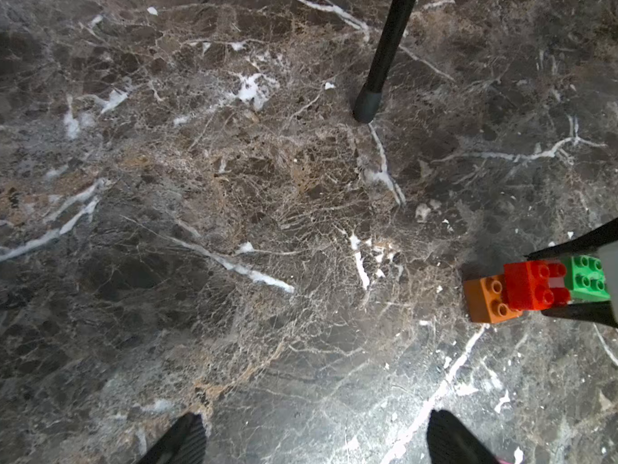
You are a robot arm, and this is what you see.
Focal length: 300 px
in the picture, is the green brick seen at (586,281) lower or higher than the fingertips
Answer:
The green brick seen at (586,281) is higher in the picture.
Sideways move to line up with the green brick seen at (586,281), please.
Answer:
It comes to 9.1 in to the right.
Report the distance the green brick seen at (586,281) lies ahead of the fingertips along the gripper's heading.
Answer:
Estimated 6.1 in.
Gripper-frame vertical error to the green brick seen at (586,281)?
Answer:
You'd move 1.9 in down.
